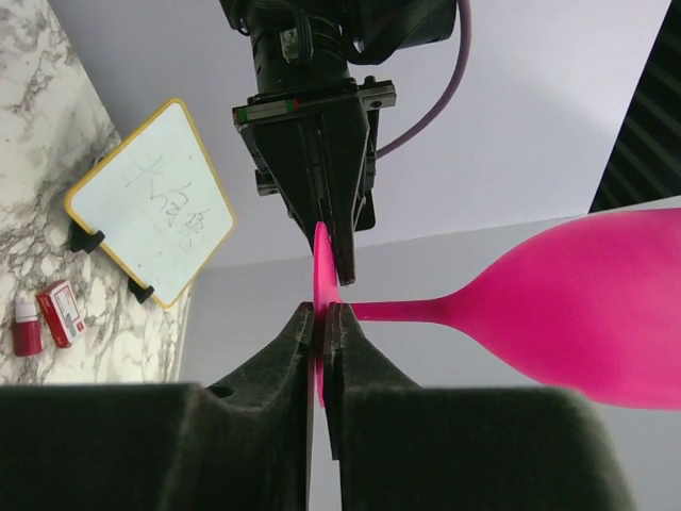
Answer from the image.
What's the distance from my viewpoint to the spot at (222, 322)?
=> 0.879m, roughly.
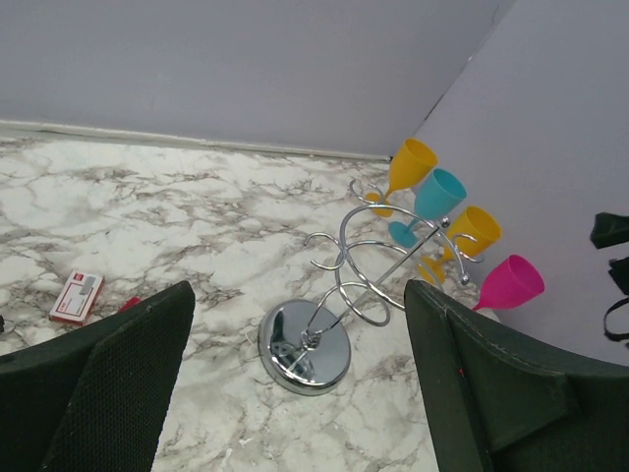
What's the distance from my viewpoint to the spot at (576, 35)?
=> 0.725m, roughly.
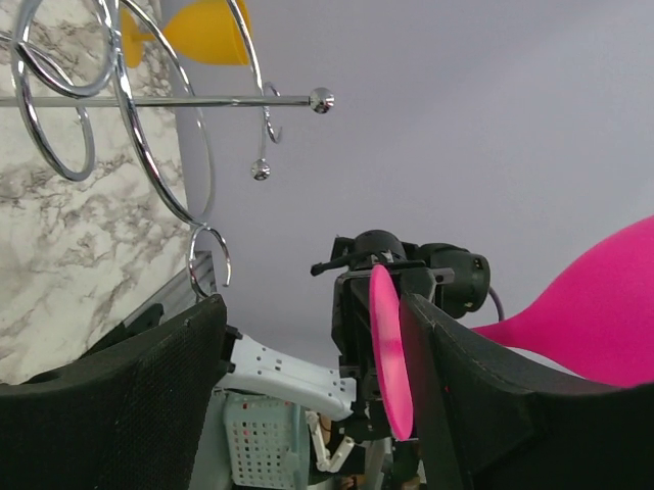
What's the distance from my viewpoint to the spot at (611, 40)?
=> 0.627m, roughly.
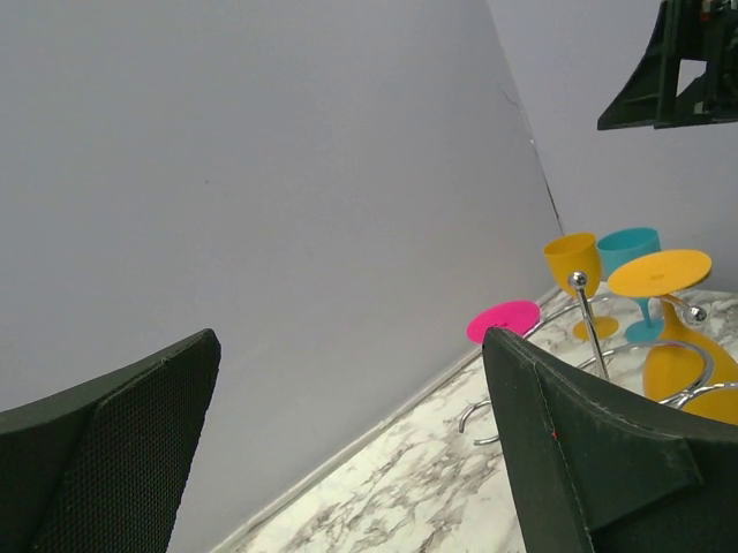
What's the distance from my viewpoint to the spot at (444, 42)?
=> 0.817m, roughly.
